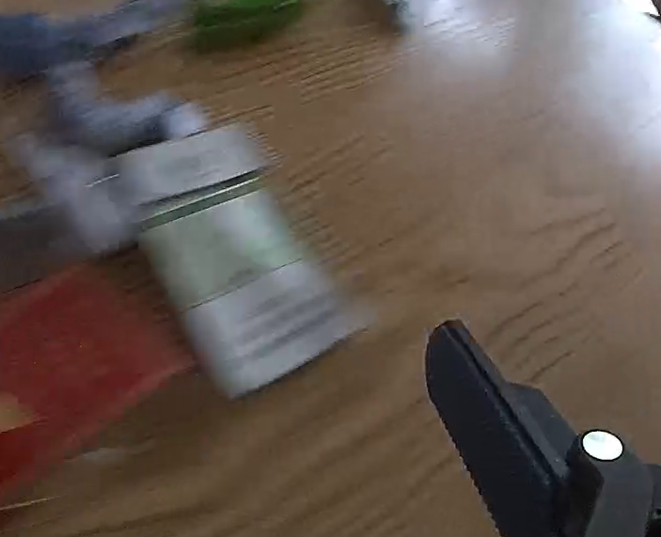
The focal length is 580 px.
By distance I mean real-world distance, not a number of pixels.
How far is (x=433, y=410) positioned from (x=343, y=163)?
0.439ft

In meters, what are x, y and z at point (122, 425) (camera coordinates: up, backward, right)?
(-0.059, -0.195, -0.072)

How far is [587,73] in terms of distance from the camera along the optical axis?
39.8 cm

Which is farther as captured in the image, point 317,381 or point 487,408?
point 317,381

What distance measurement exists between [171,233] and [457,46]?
269mm

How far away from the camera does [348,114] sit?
31.4 centimetres

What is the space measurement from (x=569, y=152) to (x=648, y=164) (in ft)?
0.231

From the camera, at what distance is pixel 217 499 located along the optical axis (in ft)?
0.617

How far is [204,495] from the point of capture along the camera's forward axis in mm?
188

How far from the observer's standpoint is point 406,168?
0.980 ft

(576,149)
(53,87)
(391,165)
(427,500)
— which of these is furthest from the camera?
(576,149)

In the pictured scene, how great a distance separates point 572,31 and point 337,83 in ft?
0.823

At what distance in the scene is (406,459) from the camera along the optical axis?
0.211 m

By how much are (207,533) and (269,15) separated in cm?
27.9

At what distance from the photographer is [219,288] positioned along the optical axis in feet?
0.691

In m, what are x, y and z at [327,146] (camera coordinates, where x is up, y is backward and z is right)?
(0.063, -0.297, -0.001)

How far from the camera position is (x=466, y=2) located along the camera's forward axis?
426 mm

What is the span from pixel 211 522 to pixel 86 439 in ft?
0.168

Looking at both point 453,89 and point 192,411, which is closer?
point 192,411

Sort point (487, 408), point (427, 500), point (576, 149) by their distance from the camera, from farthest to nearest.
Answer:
point (576, 149), point (427, 500), point (487, 408)

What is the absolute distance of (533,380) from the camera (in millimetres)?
241

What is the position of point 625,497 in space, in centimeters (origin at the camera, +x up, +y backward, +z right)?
(-3.3, -6.9, 4.2)

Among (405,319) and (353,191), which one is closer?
(405,319)
